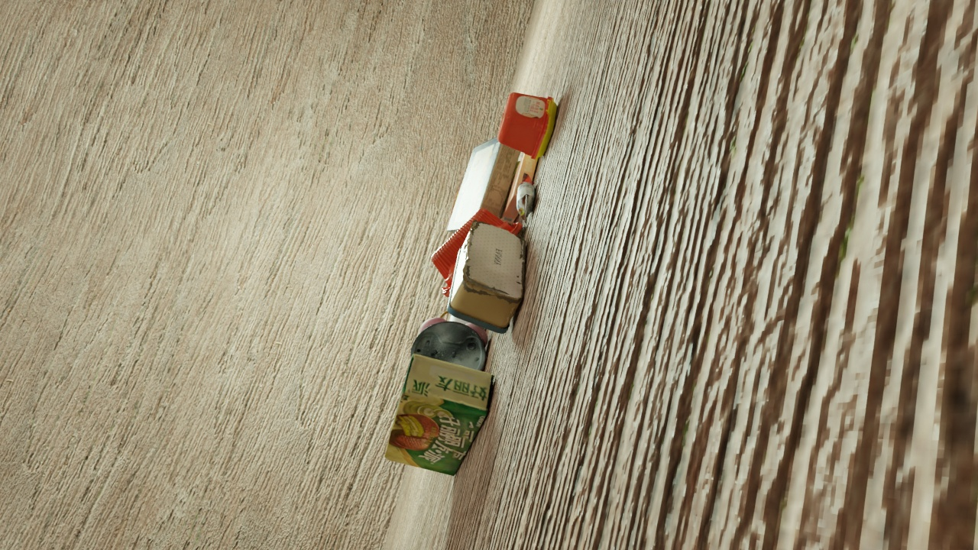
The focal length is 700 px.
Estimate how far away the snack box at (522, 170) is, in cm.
122.7
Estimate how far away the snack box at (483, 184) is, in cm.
131.4
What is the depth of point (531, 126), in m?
1.066
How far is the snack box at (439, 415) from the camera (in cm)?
99.2
